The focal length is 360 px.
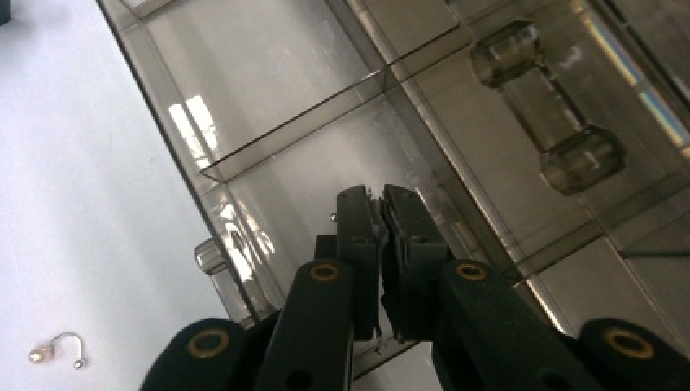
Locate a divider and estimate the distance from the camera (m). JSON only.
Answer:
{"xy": [293, 129], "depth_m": 0.122}

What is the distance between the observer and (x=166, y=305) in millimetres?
116

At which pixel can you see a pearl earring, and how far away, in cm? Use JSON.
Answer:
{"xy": [39, 354], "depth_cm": 11.5}

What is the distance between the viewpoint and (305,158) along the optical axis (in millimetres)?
122

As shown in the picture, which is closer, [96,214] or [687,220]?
[687,220]

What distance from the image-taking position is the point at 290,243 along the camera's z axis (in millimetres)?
118

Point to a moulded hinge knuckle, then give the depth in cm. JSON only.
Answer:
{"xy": [547, 111], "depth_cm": 6.8}

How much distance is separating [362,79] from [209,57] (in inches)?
2.24

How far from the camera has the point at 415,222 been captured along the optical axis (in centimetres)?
7.8

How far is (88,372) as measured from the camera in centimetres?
11.4

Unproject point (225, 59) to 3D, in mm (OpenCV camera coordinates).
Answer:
(-44, -50, 129)

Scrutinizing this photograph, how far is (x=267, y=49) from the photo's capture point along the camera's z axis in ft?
0.424

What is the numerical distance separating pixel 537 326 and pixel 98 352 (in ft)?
0.426

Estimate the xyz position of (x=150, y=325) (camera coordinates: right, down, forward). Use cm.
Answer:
(-6.4, 4.3, 11.6)

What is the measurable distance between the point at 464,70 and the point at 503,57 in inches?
2.39

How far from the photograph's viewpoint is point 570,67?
6.4 centimetres

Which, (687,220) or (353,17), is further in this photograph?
(353,17)

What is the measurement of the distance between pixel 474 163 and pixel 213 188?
3.52 inches

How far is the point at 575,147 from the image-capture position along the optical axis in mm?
65
